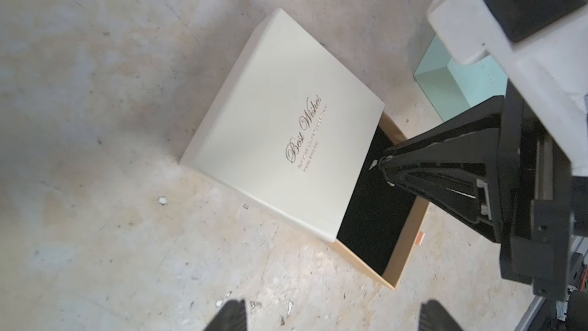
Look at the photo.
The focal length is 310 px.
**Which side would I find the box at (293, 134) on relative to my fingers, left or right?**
left

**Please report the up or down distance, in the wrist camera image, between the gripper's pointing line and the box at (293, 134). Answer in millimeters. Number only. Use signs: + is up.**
+13

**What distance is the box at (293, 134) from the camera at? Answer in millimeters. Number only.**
166

